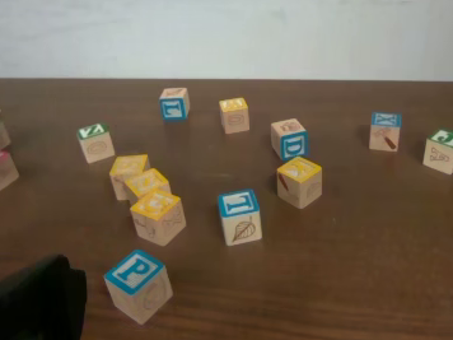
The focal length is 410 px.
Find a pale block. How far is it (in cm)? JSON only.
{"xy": [136, 280], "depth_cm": 27.1}
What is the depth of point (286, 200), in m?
0.378
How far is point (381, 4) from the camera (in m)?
0.557
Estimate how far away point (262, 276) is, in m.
0.306
